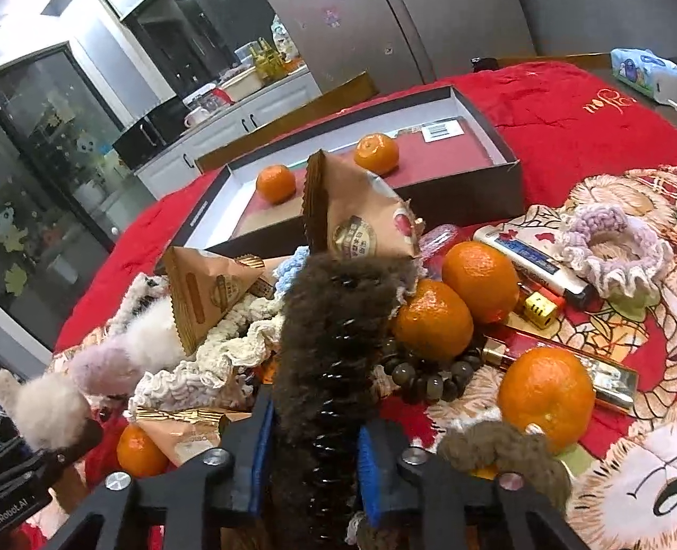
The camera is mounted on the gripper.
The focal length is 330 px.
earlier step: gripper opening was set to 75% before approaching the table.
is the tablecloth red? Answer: yes, it's mostly red
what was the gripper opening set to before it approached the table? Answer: it was set to 75%.
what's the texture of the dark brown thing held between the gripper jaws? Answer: it looks fuzzy and plush, with shiny dark coils running along it.
Estimate the camera's range to point (510, 344). Answer in a sentence. Answer: The camera sees point (510, 344) at a depth of 0.131 metres.
Measure how far the open dark box near (474, 189) and point (242, 143) are from each other. Answer in a sentence. Answer: Between the open dark box near (474, 189) and point (242, 143), the distance is 0.730 metres.
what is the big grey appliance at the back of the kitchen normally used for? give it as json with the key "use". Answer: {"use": "keeping food and drinks cold"}
